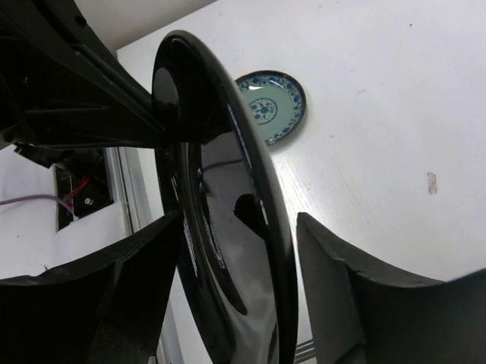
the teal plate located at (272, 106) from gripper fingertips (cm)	36.9
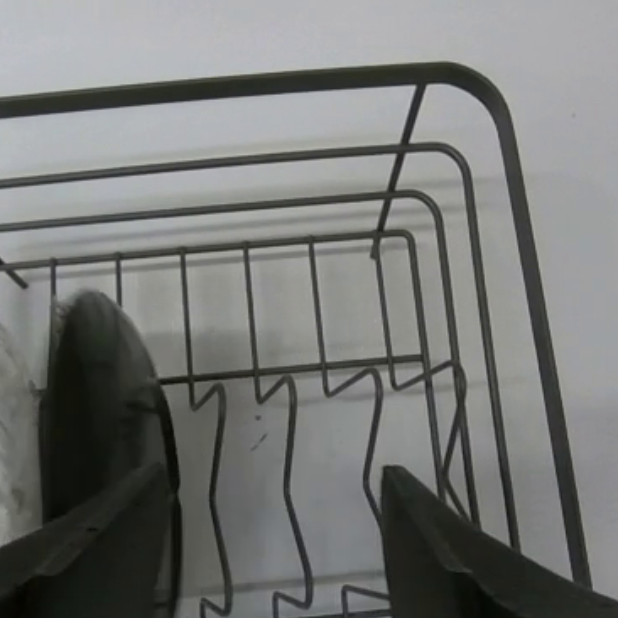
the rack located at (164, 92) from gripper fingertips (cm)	14.5
